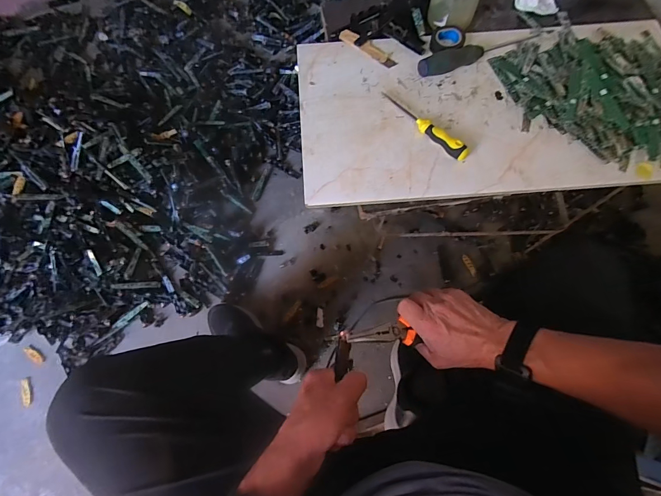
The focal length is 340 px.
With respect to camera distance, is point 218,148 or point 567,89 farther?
point 218,148

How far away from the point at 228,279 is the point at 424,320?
57.6 cm

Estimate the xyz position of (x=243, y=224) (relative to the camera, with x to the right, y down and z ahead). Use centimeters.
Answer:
(-22.6, -6.0, 89.8)

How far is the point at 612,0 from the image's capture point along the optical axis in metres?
0.56

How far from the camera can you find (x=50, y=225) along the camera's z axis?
78.8 centimetres

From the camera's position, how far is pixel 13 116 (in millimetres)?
809

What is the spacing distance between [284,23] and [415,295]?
104.3cm

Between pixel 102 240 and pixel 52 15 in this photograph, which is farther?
pixel 52 15

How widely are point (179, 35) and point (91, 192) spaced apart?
602 mm

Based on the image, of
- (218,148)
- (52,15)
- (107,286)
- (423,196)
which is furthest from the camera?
(52,15)

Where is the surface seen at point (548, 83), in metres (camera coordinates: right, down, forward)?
(0.313, -0.236, 0.494)

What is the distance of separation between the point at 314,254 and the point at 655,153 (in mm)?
660

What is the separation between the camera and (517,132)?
496 mm

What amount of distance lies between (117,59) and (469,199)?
1138 millimetres

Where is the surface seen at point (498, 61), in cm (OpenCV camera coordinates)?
(25.6, -28.4, 52.6)

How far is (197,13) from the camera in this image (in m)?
1.10

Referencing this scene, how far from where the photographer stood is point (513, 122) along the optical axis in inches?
19.71

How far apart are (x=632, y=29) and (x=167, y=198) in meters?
0.99

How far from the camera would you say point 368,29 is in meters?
0.55

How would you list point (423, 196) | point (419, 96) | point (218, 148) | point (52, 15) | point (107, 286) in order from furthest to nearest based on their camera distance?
point (52, 15) > point (218, 148) > point (107, 286) > point (419, 96) > point (423, 196)

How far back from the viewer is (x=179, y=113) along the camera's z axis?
3.046ft

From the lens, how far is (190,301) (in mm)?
833

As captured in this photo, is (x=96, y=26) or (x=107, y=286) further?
(x=96, y=26)
